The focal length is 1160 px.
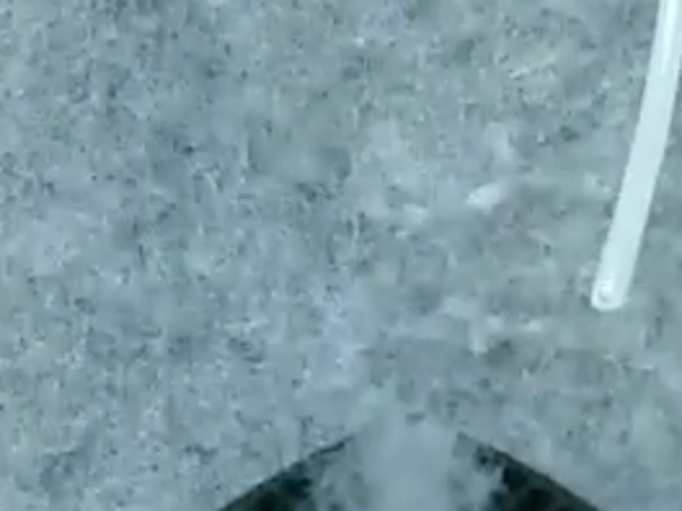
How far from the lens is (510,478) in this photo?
118 millimetres

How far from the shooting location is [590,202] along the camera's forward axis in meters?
0.12

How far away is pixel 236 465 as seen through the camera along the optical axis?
141 millimetres

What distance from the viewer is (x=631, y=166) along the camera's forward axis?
12.2cm
